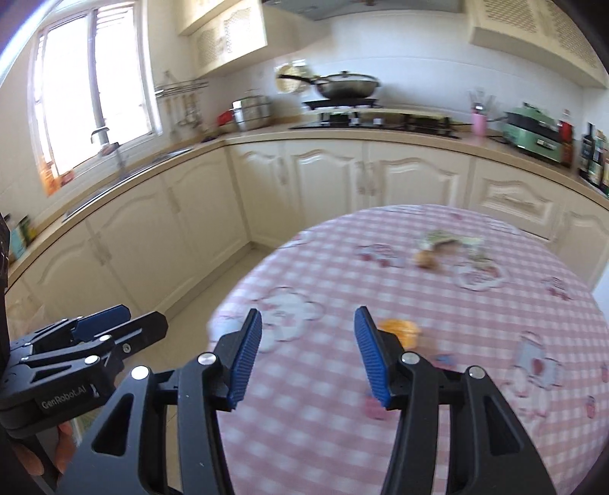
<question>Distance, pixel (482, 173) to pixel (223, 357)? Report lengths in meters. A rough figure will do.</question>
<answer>About 0.87m, straight-line.</answer>
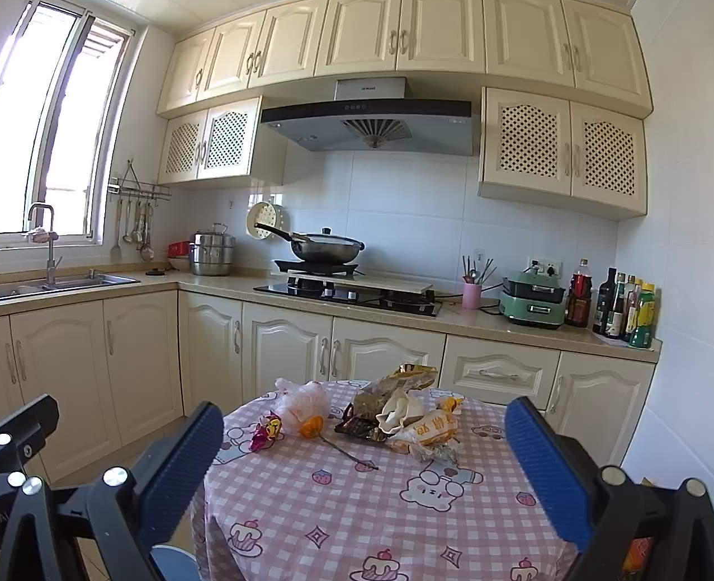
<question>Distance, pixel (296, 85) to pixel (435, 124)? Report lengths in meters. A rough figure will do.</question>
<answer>About 0.70m, straight-line.</answer>
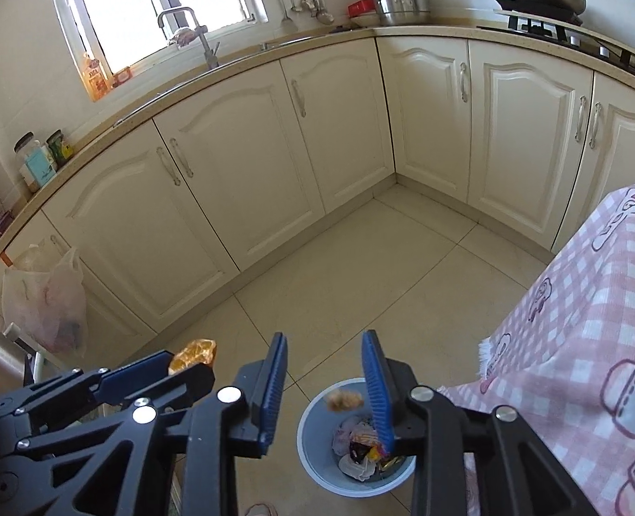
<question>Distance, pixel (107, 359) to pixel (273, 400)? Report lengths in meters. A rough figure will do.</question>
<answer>About 1.21m, straight-line.</answer>
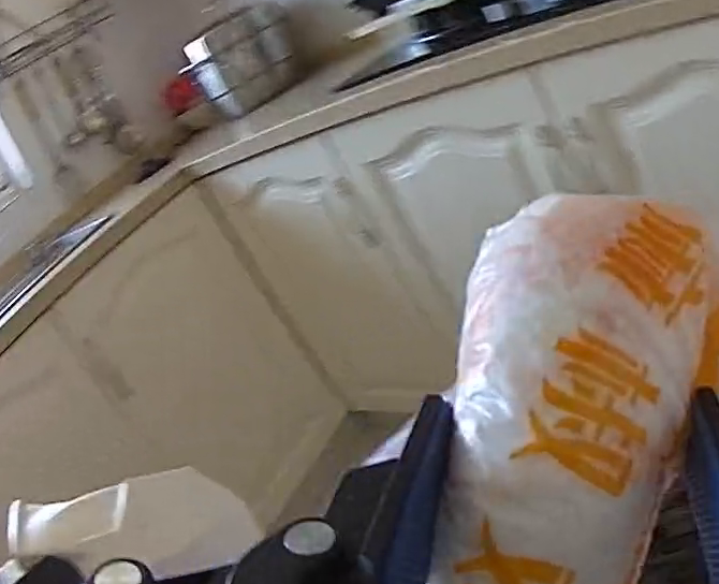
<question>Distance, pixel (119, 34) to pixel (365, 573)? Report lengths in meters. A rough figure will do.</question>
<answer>About 2.02m, straight-line.</answer>
